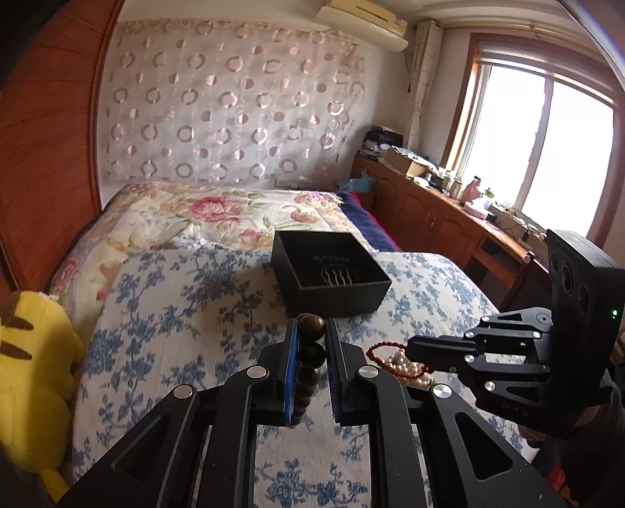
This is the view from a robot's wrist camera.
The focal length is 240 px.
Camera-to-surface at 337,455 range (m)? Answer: 0.16
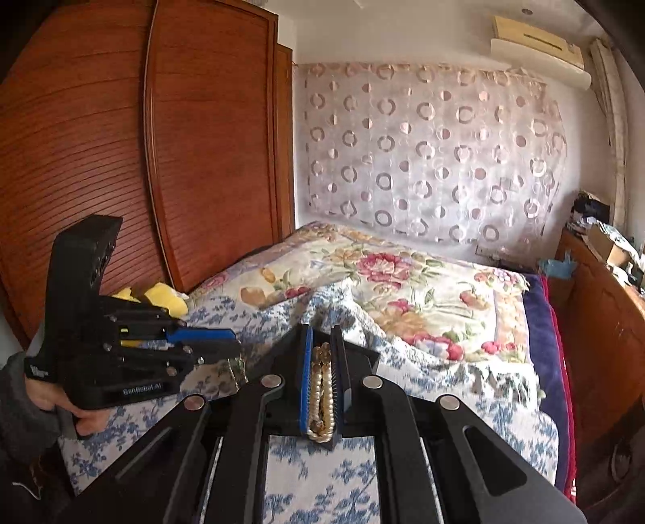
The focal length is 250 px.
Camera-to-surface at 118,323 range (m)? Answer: 0.14
